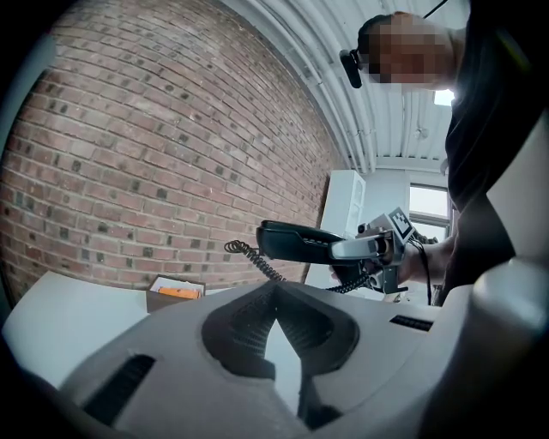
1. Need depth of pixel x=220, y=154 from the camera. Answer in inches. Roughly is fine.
22 inches.
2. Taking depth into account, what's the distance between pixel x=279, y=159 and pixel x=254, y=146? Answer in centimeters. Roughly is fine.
22 centimeters.
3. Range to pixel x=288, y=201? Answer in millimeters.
977 millimeters.
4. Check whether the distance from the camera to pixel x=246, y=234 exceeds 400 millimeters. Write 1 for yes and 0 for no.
1
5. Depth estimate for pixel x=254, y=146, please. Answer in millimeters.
676 millimeters.
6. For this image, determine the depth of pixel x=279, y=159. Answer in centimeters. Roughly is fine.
84 centimeters.
